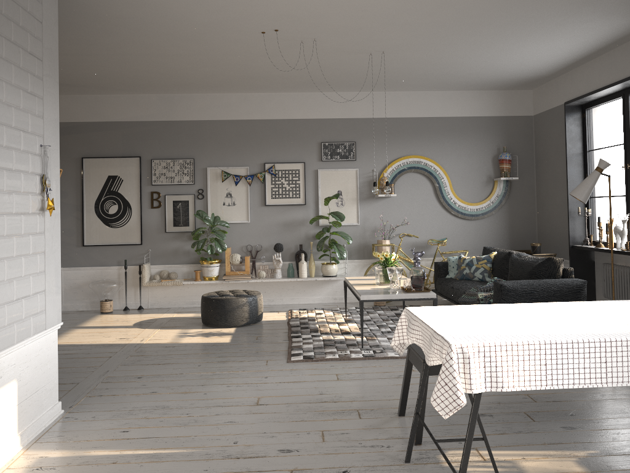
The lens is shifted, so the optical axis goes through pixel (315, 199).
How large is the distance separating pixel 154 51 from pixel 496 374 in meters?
4.85

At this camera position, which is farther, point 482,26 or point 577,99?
point 577,99

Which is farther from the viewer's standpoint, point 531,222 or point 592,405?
point 531,222

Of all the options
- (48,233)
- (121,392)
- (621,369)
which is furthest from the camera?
(121,392)

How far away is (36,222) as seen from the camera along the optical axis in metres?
3.28

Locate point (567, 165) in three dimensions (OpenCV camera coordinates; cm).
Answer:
(322, -43, 694)

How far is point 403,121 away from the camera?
7849 millimetres

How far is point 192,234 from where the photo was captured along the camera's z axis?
290 inches

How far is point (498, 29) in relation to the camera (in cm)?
523

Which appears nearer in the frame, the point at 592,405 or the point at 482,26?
the point at 592,405

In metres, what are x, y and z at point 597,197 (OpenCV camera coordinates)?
(3.49, -0.02, 6.74)

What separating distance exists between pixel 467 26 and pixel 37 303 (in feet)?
13.9

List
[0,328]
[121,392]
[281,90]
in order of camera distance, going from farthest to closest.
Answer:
1. [281,90]
2. [121,392]
3. [0,328]

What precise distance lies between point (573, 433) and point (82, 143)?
687 cm

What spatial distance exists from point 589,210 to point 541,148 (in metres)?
1.36

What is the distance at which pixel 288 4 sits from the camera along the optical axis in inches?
176

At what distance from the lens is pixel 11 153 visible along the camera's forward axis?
9.83 ft

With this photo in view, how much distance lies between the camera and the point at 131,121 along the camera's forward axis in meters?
7.65

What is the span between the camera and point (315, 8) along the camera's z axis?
4571 millimetres

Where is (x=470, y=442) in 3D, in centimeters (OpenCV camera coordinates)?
(59, 93, 208)

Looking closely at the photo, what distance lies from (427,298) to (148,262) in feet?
13.9

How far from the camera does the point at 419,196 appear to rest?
783 centimetres

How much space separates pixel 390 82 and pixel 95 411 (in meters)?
5.34
